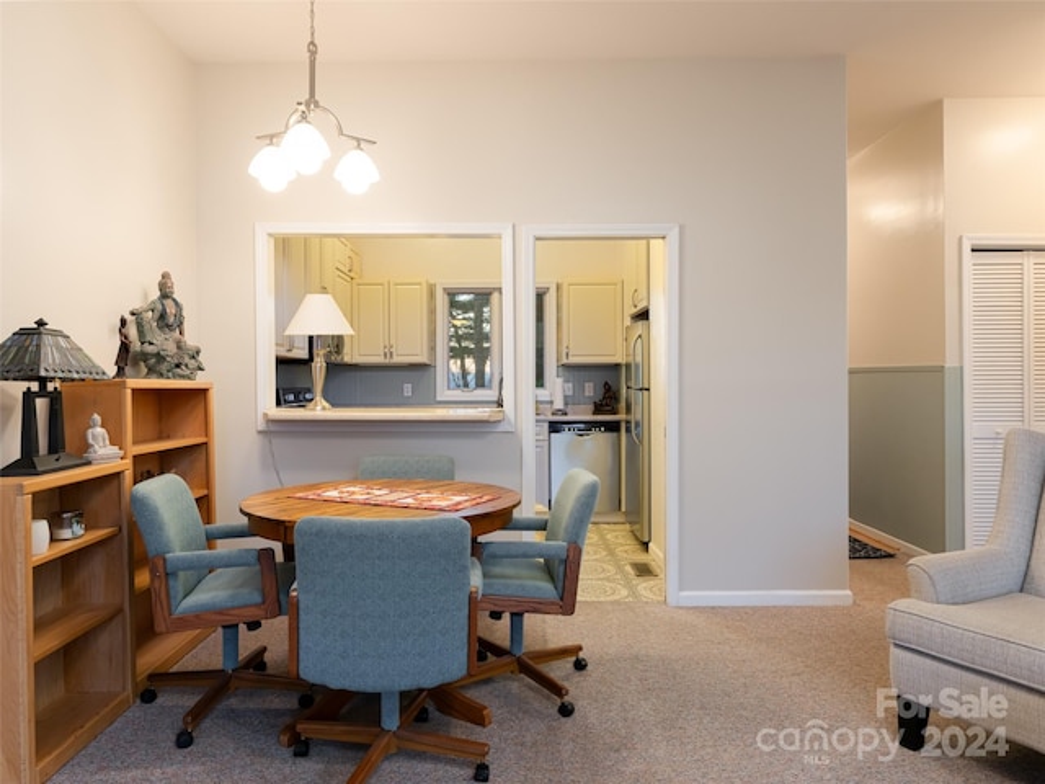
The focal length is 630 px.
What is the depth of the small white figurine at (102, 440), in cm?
225.2
